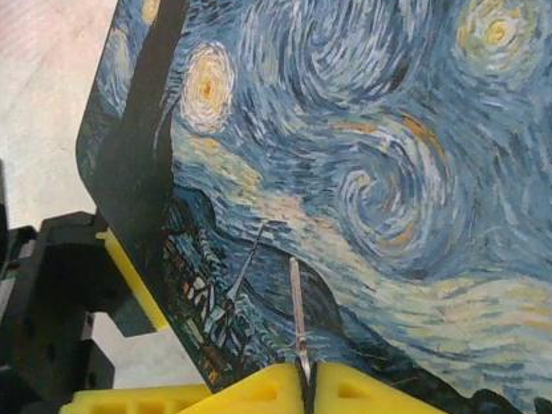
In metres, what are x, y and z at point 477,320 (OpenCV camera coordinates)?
(0.032, 0.018, 0.081)

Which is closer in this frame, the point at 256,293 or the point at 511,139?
the point at 511,139

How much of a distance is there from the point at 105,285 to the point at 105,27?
0.664 feet

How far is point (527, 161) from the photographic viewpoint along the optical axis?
7.6cm

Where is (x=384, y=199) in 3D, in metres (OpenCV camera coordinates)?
(0.020, -0.001, 0.094)

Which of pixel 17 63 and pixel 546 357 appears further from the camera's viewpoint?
pixel 17 63

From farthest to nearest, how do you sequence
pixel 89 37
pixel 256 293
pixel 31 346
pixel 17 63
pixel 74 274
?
pixel 17 63 → pixel 89 37 → pixel 74 274 → pixel 31 346 → pixel 256 293

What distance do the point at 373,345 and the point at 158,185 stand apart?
0.083 meters

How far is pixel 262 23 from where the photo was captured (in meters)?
0.119

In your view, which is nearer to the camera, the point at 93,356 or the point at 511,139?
the point at 511,139

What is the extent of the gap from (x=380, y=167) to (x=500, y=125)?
0.023m

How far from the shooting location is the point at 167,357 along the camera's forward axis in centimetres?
28.4

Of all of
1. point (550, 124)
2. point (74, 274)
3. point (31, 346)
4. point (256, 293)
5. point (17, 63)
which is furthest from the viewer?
point (17, 63)

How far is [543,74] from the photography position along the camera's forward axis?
74mm

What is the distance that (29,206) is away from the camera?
0.436m

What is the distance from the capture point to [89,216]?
0.209 metres

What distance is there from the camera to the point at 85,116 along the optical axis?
0.623 ft

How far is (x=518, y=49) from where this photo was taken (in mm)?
76

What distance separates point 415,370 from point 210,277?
0.061 m

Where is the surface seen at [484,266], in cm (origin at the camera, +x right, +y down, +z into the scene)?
(3.3, 0.9, 8.0)

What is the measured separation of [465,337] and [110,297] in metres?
0.167

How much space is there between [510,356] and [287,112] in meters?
0.065

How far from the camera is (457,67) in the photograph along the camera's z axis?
0.275 ft
